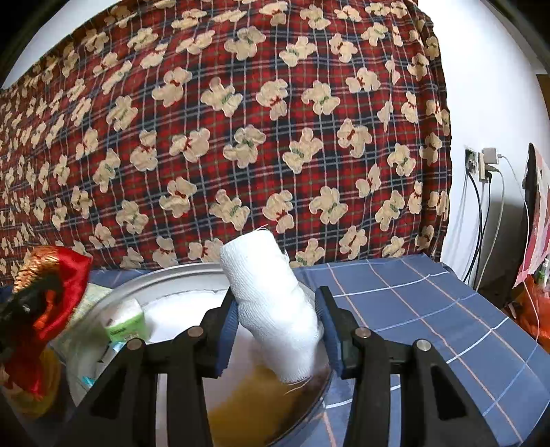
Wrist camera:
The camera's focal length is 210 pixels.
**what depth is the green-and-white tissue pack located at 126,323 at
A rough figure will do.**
16 cm

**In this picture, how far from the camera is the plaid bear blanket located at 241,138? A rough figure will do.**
33 cm

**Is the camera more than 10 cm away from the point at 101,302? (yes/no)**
yes

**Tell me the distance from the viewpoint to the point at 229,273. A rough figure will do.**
10 cm

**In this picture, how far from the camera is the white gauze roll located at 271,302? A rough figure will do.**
9 cm

